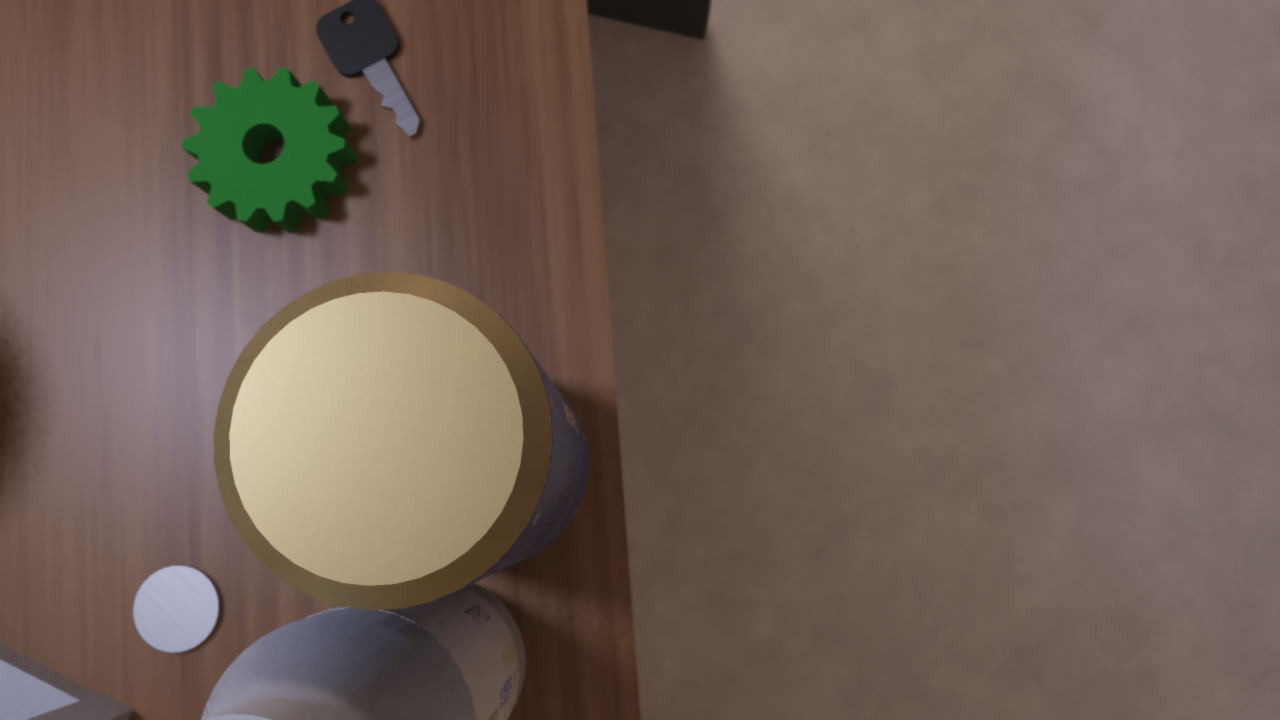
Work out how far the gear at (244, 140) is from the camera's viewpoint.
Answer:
11.7 inches
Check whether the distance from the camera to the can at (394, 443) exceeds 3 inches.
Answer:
Yep
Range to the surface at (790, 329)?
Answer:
44.1 inches
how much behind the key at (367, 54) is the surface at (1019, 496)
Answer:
31.0 inches
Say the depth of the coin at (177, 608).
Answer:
11.5 inches
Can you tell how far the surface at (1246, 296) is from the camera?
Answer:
44.3 inches
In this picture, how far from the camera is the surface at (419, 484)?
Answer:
6.5 inches
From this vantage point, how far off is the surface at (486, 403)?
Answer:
6.5 inches
